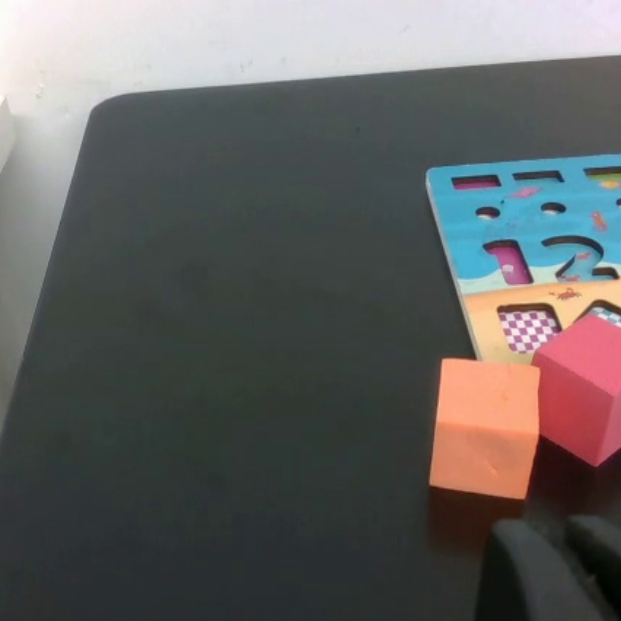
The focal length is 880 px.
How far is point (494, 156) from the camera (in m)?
0.506
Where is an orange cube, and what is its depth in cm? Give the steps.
Location: (489, 400)
Endpoints: (480, 493), (494, 364)
Apparent size = sqrt((494 - 480)^2 + (493 - 364)^2) = 130 px
Real size: about 4.7 cm
Depth = focal length * real size / apparent size = 880 * 4.7 / 130 = 31.8 cm
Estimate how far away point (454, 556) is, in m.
0.301
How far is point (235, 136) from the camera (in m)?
0.553
